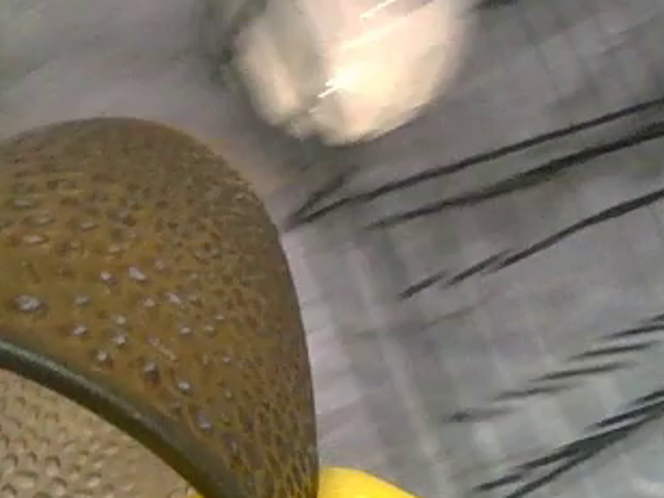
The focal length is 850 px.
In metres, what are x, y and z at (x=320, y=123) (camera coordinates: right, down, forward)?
(-0.006, -0.055, 0.373)

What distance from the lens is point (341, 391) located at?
0.39 meters

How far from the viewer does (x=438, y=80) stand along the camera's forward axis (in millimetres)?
379

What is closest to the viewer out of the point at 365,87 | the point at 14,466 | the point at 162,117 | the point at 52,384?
the point at 52,384

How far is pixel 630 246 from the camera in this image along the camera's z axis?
0.48 metres

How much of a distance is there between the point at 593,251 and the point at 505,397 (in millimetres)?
103

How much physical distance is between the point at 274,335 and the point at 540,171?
0.40 m

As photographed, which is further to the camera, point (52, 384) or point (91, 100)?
point (91, 100)

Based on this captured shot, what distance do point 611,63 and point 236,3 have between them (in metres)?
0.26

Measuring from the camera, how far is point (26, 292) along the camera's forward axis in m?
0.07

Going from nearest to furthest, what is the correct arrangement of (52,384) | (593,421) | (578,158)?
(52,384) < (593,421) < (578,158)

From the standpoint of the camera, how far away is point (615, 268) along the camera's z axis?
473mm

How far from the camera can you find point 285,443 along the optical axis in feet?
0.27

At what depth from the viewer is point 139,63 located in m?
0.39

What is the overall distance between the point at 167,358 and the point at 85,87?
32.7 centimetres

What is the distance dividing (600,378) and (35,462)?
1.238 feet

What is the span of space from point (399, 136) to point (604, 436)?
0.605 feet

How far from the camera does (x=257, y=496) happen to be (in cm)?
7.2

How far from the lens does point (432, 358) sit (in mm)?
413

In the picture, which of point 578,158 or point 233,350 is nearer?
point 233,350

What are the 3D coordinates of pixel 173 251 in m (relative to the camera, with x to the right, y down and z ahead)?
(-0.017, 0.000, 0.088)

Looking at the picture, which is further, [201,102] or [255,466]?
[201,102]

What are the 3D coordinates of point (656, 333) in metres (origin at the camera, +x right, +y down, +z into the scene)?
(0.176, 0.045, 0.475)
